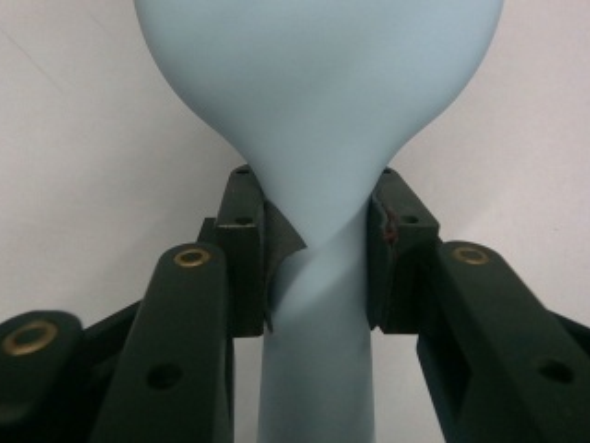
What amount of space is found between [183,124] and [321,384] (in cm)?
11.0

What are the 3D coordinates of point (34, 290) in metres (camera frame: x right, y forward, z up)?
(-0.090, 0.136, -0.024)

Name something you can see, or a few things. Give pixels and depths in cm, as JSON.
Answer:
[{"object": "blue handle", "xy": [318, 368], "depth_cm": 8.8}]

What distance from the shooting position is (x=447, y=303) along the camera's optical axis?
2.68 inches

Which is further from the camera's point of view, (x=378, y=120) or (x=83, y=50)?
(x=83, y=50)

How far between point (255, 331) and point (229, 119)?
4.4cm

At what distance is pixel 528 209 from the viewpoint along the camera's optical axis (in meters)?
0.161

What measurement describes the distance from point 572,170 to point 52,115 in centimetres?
20.8

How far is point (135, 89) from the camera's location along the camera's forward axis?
0.154 meters

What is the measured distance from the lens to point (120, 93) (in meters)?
0.153

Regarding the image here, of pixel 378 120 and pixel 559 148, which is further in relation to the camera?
pixel 559 148

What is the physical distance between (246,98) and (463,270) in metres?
0.049

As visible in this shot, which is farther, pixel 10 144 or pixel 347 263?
pixel 10 144

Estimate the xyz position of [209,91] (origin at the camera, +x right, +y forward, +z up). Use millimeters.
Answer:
(-15, 72, 23)

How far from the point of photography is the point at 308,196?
8.5cm

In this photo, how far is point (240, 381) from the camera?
0.136 meters

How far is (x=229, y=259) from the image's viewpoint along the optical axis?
0.078 meters

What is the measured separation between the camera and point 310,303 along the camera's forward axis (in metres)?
0.089
